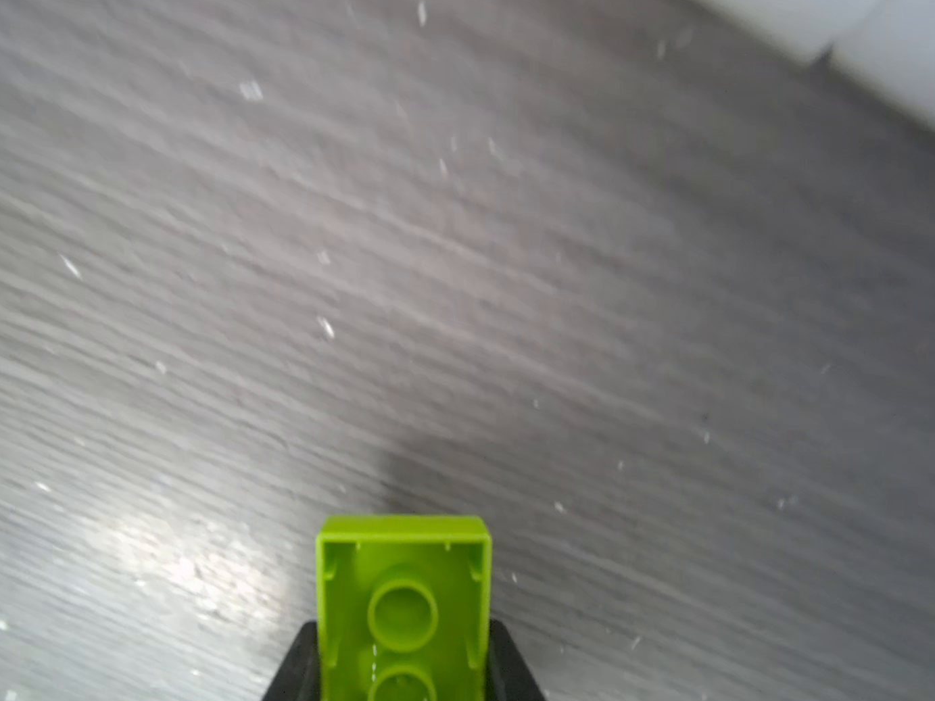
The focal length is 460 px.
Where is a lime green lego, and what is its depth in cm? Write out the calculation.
Position in the image: (401, 568)
Opposite edges: (320, 650), (486, 650)
Span in pixels = 486 - 320 = 166 px
Actual span ~ 2.9 cm
Depth = focal length * actual span / span in pixels = 460 * 2.9 / 166 = 8.0 cm
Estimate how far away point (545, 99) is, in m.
0.105
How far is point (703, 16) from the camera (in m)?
0.104
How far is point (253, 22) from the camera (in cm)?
10.4
